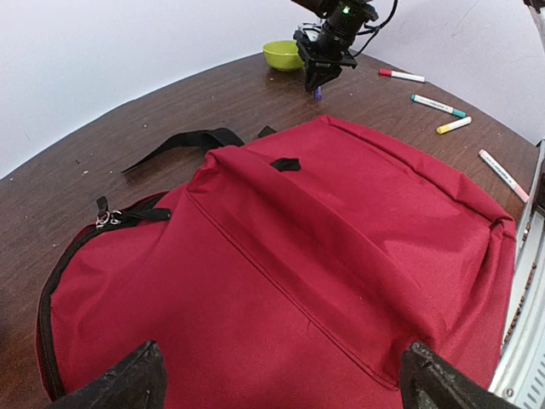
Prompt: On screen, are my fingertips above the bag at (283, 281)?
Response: no

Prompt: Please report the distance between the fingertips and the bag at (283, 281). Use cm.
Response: roughly 10.1 cm

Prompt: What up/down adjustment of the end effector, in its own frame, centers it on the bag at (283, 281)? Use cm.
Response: down by 3.6 cm

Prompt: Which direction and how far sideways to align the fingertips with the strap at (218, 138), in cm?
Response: left by 8.3 cm

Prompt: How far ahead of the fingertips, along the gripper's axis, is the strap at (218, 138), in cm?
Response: roughly 30.0 cm

